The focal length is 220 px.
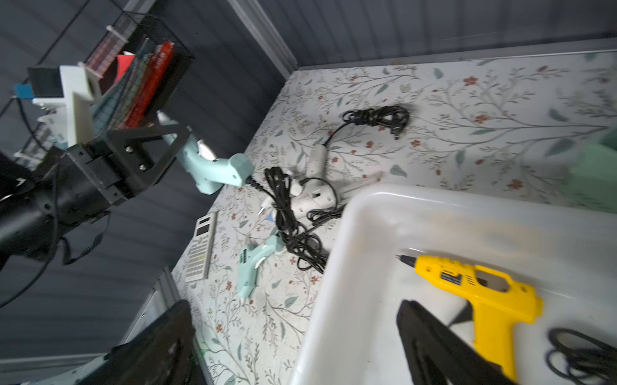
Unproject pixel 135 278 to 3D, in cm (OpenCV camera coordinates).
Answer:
(-46.6, 23.9, 61.7)

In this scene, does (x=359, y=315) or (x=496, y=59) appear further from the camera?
(x=496, y=59)

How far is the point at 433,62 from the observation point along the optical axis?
425 mm

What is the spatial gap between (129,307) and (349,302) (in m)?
0.698

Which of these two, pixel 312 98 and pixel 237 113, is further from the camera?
pixel 237 113

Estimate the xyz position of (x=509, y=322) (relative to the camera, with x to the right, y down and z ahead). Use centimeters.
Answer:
(20.6, 12.2, 21.1)

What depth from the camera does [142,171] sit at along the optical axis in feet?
0.765

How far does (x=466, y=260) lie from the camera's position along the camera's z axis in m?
0.262

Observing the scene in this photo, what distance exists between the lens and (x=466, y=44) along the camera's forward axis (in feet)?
1.352

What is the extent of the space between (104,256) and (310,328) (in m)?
0.610

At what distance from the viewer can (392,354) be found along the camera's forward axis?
272mm

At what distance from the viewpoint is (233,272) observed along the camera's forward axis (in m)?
0.500

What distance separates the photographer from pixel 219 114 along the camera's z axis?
0.657 metres

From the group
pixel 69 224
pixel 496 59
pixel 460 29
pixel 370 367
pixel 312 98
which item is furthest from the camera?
pixel 312 98

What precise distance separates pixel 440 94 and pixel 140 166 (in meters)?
0.468

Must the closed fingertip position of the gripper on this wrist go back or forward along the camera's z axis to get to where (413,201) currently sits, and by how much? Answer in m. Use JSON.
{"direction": "forward", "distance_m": 0.121}

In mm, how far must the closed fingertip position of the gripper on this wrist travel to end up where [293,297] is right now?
318

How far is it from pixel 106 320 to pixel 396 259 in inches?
30.36

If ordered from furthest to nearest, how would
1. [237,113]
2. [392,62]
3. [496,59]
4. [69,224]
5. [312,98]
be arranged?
[237,113] → [312,98] → [392,62] → [496,59] → [69,224]

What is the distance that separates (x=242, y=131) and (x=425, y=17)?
54.9 centimetres

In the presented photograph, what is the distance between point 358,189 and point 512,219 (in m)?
0.235

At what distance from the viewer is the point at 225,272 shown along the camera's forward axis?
51.5 centimetres

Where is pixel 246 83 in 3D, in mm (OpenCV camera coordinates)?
(-168, -315, 693)

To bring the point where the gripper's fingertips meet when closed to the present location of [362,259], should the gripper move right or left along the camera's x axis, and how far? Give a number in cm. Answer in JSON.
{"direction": "right", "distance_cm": 7.6}

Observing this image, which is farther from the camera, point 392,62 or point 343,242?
point 392,62

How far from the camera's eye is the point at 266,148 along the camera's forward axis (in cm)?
63.2

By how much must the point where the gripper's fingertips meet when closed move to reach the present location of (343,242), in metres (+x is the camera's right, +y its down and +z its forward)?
(0.048, 0.005, 0.144)
